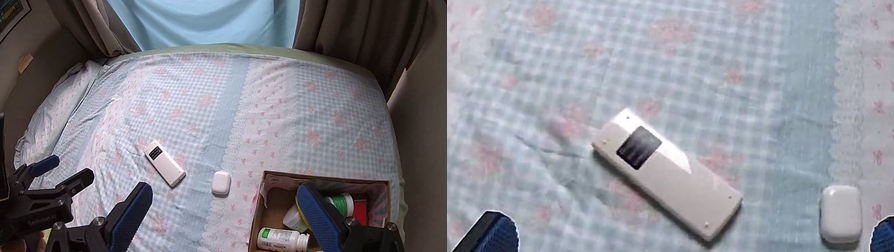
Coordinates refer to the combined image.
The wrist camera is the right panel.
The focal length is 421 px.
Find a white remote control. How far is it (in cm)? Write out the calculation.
Location: (665, 183)
Endpoints: (604, 124), (729, 222)
Size in the image = sqrt((729 - 604)^2 + (222 - 124)^2) = 159 px
Actual size: about 16.5 cm
Depth = focal length * actual size / size in the image = 421 * 16.5 / 159 = 43.7 cm
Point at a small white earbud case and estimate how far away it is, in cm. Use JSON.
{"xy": [840, 215], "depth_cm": 40.7}
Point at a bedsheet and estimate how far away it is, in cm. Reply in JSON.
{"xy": [627, 35], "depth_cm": 51.8}
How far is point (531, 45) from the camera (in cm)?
51.1
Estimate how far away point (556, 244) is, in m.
0.400
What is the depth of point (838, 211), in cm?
40.9
